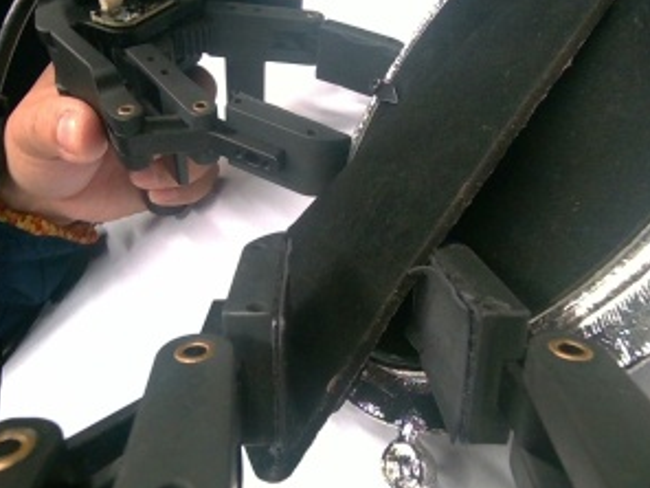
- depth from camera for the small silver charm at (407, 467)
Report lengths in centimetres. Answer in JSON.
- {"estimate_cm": 9.5}
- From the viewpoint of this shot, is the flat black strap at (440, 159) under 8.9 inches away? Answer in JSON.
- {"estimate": true}
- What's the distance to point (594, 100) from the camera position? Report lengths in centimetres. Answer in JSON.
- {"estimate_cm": 9.0}
